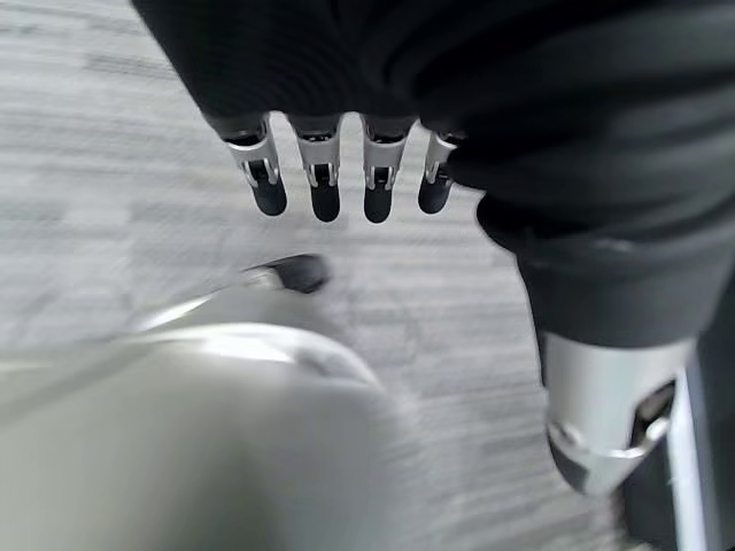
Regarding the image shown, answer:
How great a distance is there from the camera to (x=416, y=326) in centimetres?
70.3

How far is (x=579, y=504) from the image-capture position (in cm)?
78.6

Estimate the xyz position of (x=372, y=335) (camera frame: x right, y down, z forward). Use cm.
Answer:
(-0.5, 7.4, 67.0)

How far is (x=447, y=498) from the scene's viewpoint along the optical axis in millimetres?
679

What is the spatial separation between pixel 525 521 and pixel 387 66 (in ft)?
2.907

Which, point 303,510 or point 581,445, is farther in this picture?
point 303,510

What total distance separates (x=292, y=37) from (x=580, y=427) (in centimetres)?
10.0

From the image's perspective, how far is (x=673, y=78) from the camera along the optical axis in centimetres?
4.2

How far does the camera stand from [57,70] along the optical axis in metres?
0.557

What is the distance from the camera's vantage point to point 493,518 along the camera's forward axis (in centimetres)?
70.7

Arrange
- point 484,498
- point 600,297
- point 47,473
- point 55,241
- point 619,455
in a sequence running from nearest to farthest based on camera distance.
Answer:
point 600,297 < point 619,455 < point 47,473 < point 55,241 < point 484,498

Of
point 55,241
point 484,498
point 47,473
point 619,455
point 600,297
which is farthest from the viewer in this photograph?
point 484,498

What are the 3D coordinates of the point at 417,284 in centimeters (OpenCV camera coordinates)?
(8.4, -2.4, 71.5)

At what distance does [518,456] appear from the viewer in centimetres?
74.6

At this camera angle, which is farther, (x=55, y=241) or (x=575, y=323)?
(x=55, y=241)

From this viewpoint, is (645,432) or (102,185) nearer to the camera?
(645,432)

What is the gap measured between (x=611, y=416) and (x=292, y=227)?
61.7 cm

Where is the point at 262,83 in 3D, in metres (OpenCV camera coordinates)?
(-0.024, -0.045, 0.077)

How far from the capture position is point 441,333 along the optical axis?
72.0cm

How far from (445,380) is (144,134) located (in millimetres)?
676

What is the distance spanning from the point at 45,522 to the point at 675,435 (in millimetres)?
912

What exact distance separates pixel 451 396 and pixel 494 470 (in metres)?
0.173

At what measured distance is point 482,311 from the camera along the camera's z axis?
761 millimetres
